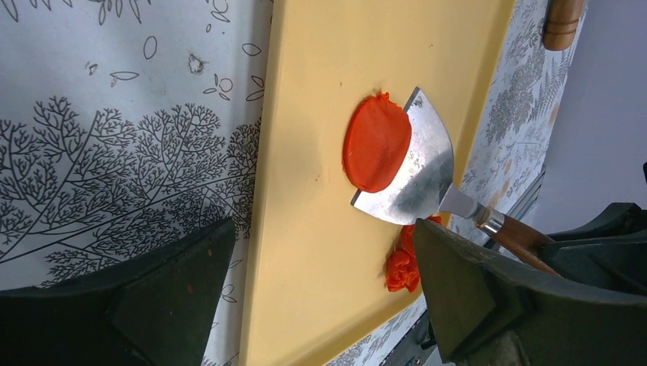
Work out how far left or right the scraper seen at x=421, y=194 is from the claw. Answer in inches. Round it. It's 3 inches right.
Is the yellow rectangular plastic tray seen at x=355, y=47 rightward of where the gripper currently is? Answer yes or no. Yes.
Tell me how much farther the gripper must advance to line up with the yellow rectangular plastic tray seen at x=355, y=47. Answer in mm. Around 82 millimetres to go.
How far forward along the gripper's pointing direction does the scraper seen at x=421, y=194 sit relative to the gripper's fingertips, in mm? 72 millimetres forward.
